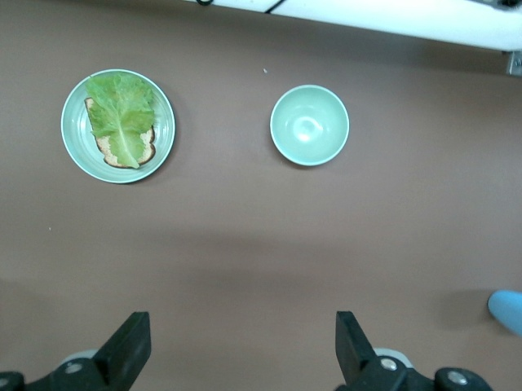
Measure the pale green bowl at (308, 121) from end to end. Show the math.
Actual size ≈ 13.7 cm
Endpoints: (309, 85), (309, 165)
Size in the image = 165 − 85 = 80 px
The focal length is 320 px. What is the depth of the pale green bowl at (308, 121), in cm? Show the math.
Distance from the camera = focal length × actual size ÷ size in the image = 320 × 13.7 ÷ 80 = 54.8 cm
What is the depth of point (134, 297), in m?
0.599
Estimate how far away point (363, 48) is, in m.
0.581
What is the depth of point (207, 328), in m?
0.606
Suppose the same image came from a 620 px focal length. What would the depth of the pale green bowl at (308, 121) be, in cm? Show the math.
Distance from the camera = focal length × actual size ÷ size in the image = 620 × 13.7 ÷ 80 = 106.2 cm
